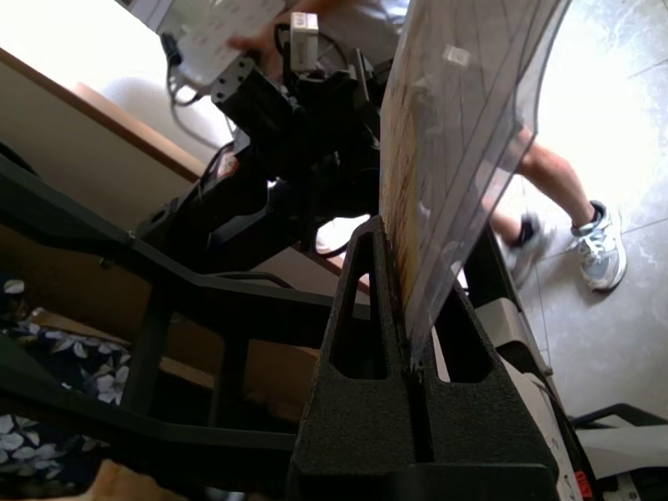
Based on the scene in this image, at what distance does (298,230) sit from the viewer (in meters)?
0.549

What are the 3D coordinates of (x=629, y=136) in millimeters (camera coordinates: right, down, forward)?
(906, -350, 1461)

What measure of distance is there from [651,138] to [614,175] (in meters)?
0.144

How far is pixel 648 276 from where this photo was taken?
48.66 inches

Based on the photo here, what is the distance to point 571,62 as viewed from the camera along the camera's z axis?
5.820ft

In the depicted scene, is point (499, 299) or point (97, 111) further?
point (97, 111)

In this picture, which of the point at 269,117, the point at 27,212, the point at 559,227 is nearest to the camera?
the point at 27,212

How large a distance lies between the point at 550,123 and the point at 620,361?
89.9cm

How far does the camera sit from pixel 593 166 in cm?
151.0

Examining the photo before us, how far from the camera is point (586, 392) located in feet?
4.016

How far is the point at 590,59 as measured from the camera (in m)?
1.721

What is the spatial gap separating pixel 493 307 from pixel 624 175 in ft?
3.896

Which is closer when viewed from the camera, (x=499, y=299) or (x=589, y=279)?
(x=499, y=299)

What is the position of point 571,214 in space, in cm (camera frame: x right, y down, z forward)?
(67.7, -10.4, 137.0)

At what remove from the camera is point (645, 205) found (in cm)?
132.8

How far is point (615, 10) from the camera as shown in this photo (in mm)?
1745

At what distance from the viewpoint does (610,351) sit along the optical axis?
122.5 centimetres

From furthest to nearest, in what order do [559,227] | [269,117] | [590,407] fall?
1. [559,227]
2. [590,407]
3. [269,117]

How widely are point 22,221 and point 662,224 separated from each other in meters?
1.470

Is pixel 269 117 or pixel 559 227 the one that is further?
pixel 559 227

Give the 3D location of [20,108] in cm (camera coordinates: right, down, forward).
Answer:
(-61.0, -27.6, 96.4)

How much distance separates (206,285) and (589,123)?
1683 mm

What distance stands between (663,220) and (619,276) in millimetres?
190
